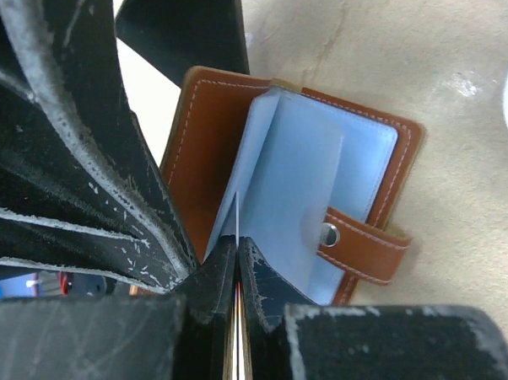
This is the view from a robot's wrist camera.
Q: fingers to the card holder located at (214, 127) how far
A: Around 4.9 centimetres, I'd say.
